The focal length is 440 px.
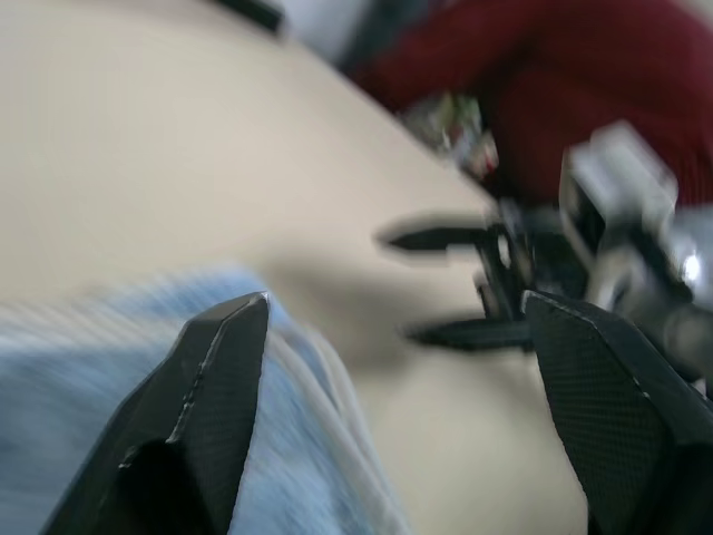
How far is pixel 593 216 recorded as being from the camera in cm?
19.7

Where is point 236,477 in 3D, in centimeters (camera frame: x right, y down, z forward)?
(-2.1, 3.7, 7.7)

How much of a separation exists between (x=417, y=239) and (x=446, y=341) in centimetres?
6.2

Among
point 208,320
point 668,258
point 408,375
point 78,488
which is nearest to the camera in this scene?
point 78,488

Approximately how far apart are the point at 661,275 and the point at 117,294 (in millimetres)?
235

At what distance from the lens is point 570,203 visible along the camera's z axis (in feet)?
0.678

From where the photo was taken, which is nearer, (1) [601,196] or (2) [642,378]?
(2) [642,378]

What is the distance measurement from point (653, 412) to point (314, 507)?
0.488 feet

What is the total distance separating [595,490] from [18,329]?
18.6 centimetres

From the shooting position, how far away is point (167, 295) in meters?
0.201

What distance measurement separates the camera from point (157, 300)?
19.7 centimetres

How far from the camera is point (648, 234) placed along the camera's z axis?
7.24 inches

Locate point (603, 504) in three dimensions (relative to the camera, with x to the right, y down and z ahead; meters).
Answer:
(0.040, 0.038, 0.070)

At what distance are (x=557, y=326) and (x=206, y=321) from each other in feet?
0.227

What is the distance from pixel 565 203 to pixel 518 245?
0.105ft

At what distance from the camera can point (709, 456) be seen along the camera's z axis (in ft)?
0.187

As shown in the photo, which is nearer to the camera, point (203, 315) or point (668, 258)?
point (203, 315)

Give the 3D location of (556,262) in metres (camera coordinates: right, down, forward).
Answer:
(0.102, -0.003, 0.224)

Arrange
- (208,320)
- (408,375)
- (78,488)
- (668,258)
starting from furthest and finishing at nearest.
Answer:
(408,375) → (668,258) → (208,320) → (78,488)

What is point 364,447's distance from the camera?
0.689 ft

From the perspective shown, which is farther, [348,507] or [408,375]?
[408,375]

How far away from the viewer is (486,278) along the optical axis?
25.6 centimetres

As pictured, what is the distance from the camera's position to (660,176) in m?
0.182
